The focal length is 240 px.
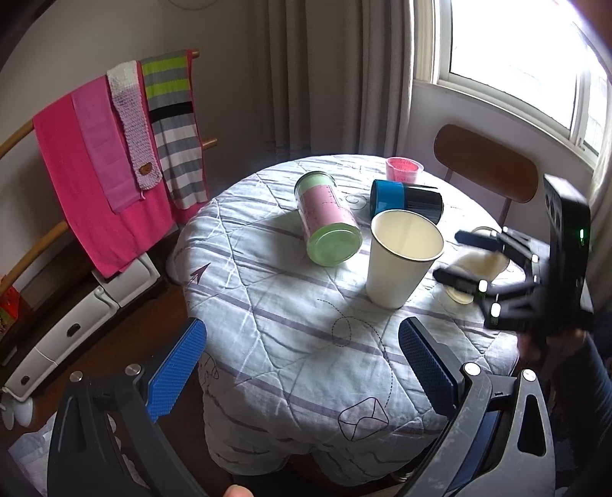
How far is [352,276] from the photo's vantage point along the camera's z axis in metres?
0.270

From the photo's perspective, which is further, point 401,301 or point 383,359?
point 401,301

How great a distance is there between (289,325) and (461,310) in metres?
0.199

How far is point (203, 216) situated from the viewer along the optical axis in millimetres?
372

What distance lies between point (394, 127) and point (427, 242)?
78.8cm

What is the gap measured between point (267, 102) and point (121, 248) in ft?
3.485

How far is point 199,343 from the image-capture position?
0.326 ft

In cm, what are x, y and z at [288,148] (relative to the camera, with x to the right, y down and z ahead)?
(-7.1, -58.6, 124.1)

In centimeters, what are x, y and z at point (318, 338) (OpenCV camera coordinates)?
(1.7, 8.2, 21.5)

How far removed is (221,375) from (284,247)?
0.178 m

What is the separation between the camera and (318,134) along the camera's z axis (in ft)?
3.524

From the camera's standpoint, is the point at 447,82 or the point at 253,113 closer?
the point at 447,82

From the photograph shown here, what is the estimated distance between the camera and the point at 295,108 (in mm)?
1031

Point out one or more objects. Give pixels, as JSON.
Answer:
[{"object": "blue band", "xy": [388, 197]}]

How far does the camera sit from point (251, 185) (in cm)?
42.9

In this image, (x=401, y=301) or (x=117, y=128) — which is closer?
(x=401, y=301)

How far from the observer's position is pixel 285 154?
1270mm

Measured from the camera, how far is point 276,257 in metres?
0.294
